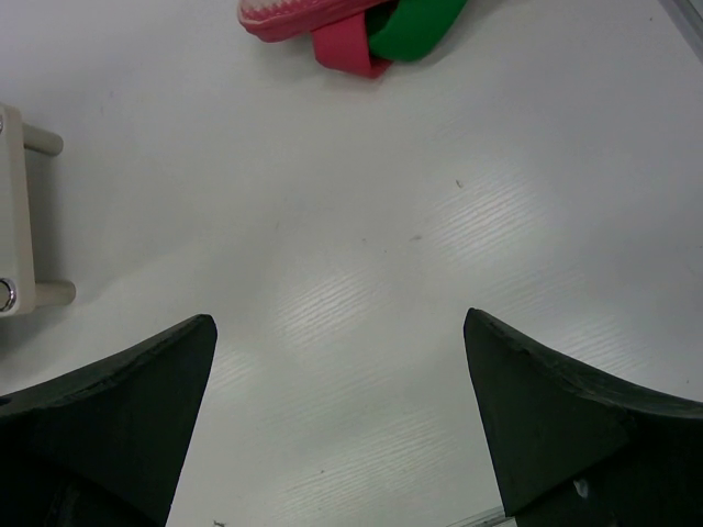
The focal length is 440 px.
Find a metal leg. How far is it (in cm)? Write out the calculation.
Location: (52, 293)
Opposite edges: (37, 294), (75, 291)
Apparent size = √((75 − 37)² + (294 − 291)²) = 38 px
Actual size ≈ 3.5 cm
Distance from the camera = focal length × actual size / apparent size = 440 × 3.5 / 38 = 40.5 cm
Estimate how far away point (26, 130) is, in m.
0.428
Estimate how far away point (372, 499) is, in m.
0.361
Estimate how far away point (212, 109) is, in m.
0.414
